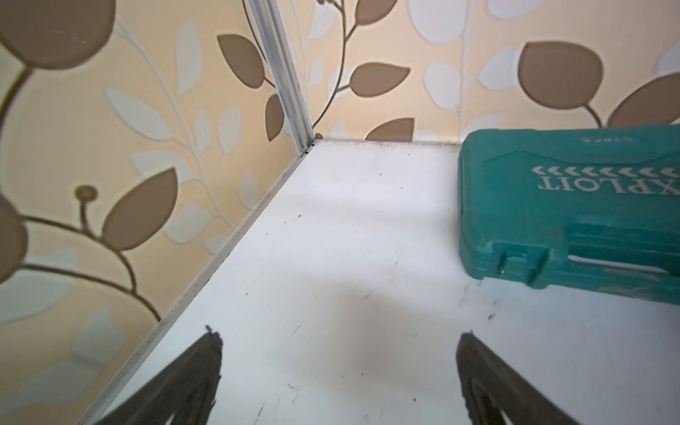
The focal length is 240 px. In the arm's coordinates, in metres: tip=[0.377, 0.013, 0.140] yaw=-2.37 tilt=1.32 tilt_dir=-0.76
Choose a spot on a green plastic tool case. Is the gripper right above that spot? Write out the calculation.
Green plastic tool case: at (570, 206)
Going straight down, the gripper lands at: (365, 418)
Error right in the image ≈ 0.196 m
Error up in the image ≈ 0.119 m
Image right, in the arm's axes = (cos(yaw), sin(yaw)) = (cos(-2.37), sin(-2.37)) = (-0.717, -0.697)
Image up, in the arm's axes = (-sin(yaw), cos(yaw)) = (0.697, -0.717)
Move = error right · image right + error up · image up = 0.196 · (-0.717, -0.697) + 0.119 · (0.697, -0.717) = (-0.058, -0.222) m
Target = tip + move = (0.377, 0.013) + (-0.058, -0.222) = (0.319, -0.209) m
Distance to move = √((-0.058)² + (-0.222)²) = 0.229 m
Lined up (within 0.02 m)? 0.229 ≥ 0.02, so no
